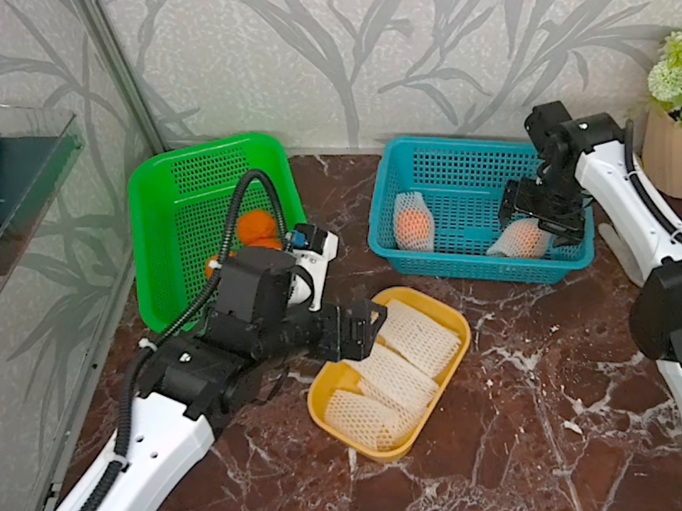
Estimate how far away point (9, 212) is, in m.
0.662
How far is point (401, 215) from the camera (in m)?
1.043
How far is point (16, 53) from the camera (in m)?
0.849
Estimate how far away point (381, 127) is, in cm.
122.0
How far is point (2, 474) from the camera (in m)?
0.831
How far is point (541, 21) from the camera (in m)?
1.056
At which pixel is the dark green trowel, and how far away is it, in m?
(31, 172), 0.704 m
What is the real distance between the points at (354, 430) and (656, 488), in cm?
41.5
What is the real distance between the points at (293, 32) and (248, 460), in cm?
68.3
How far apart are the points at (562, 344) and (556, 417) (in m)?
0.120
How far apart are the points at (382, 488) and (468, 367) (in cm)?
21.1
